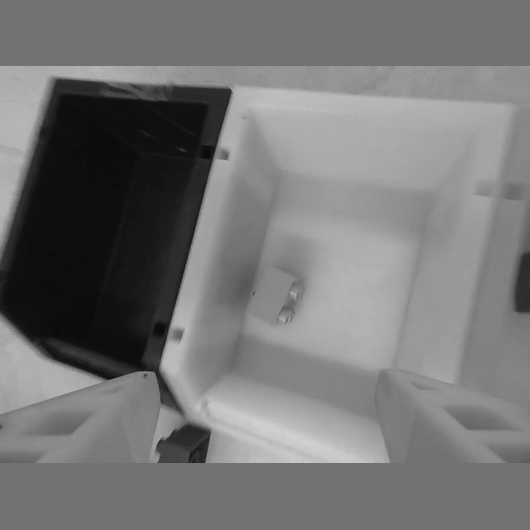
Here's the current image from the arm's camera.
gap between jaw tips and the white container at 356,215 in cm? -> 14.5 centimeters
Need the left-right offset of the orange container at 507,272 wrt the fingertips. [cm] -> 8.7 centimeters to the right
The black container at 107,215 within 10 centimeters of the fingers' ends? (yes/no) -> no
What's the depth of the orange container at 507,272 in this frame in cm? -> 11.6 centimeters
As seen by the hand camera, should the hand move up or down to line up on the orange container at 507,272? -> up
